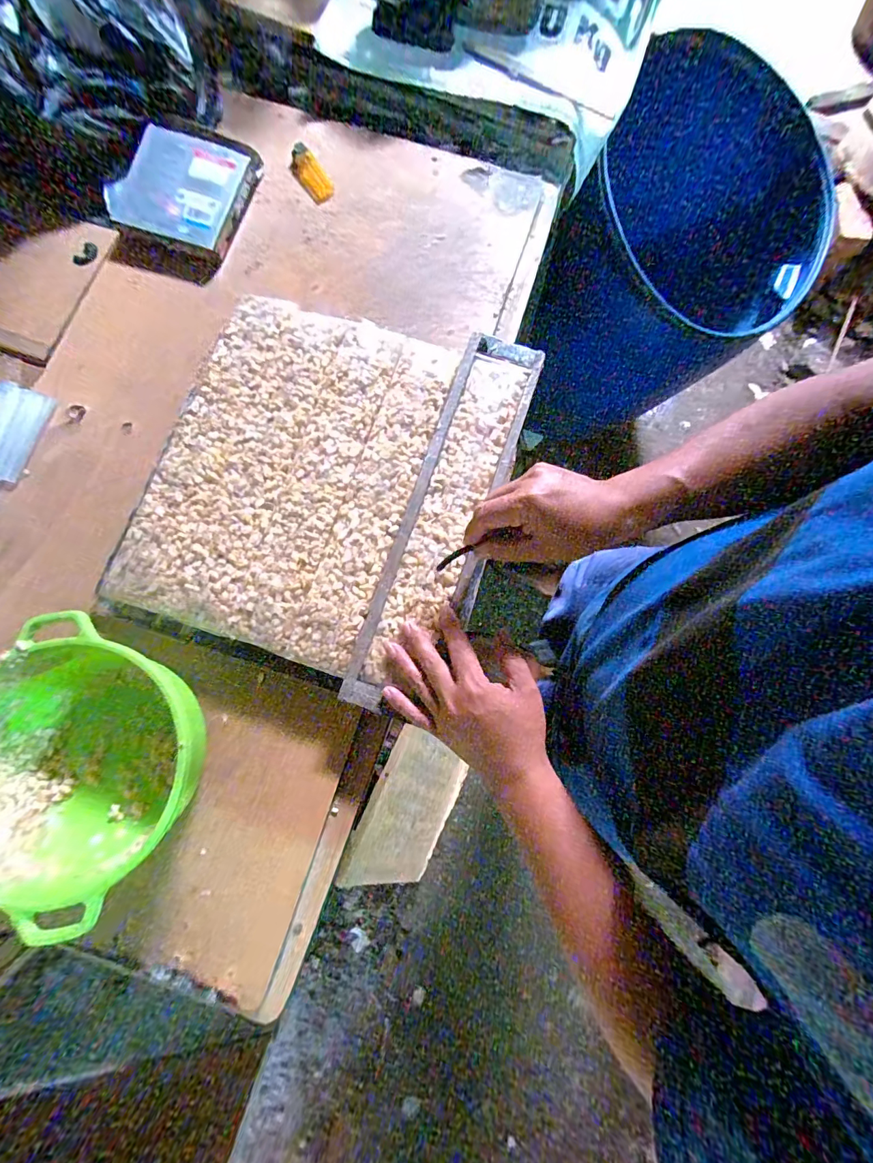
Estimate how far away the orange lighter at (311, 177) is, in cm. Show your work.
Edges: (293, 147), (329, 200)
Physical size ~ 8.6 cm
Size in the image = sqrt((329 - 293)**2 + (200 - 147)**2) = 64 px
Focal length ~ 440 px
Depth = focal length * physical size / size in the image = 440 * 8.6 / 64 = 59.1 cm
